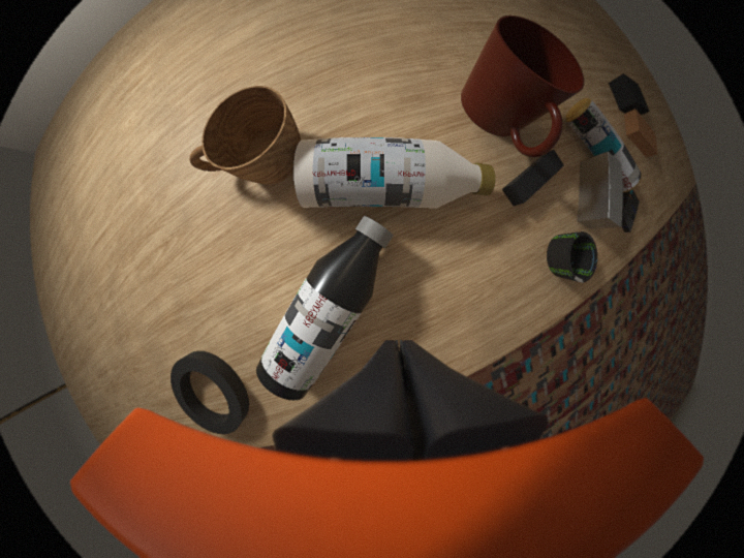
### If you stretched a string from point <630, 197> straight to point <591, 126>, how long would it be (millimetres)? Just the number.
141

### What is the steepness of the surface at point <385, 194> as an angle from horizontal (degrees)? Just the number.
56

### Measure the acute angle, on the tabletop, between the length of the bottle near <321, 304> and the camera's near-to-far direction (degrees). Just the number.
38

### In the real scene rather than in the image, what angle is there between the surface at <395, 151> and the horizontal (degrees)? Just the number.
15

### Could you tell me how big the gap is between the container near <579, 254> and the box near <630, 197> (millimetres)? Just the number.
117

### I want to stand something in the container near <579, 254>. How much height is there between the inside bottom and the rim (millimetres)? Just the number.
37

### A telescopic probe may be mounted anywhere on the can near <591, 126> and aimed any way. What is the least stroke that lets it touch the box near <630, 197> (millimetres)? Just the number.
20

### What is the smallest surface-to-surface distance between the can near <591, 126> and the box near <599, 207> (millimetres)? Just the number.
9

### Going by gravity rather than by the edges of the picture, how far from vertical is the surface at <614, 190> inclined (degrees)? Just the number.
88

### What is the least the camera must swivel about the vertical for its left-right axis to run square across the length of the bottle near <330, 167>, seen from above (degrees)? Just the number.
85

